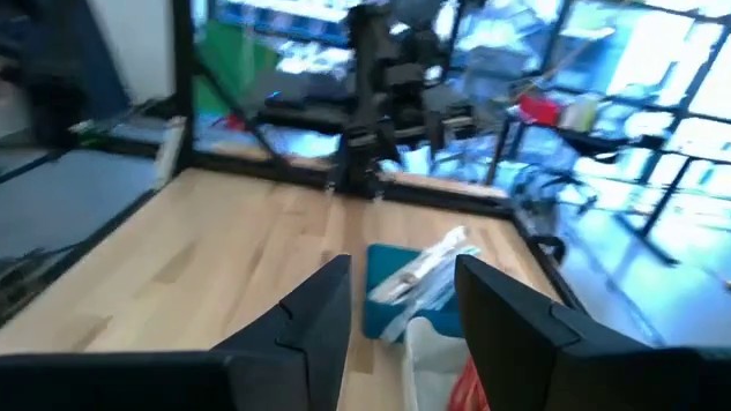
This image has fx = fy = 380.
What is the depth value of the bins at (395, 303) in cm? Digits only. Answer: 44
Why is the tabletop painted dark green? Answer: The tabletop isn't dark green; it has a light wood surface.
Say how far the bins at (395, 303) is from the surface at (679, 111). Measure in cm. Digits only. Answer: 466
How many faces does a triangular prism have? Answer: A triangular prism has five faces: two triangles and three quadrilaterals.
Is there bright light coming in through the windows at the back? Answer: Yes, bright light is coming through the large windows in the background.
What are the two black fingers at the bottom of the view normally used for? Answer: They are gripper fingers, normally used for grasping and holding objects.
